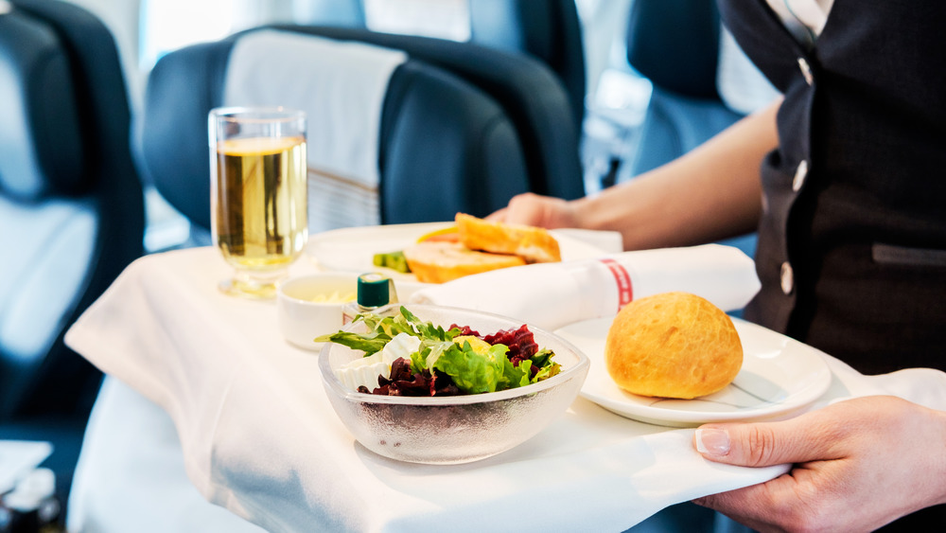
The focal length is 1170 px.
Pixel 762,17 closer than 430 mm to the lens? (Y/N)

N

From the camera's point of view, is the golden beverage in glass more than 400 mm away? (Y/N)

Y

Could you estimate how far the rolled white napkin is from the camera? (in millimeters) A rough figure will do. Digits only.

701

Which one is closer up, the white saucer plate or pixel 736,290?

white saucer plate

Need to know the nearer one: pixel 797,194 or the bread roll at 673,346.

bread roll at 673,346

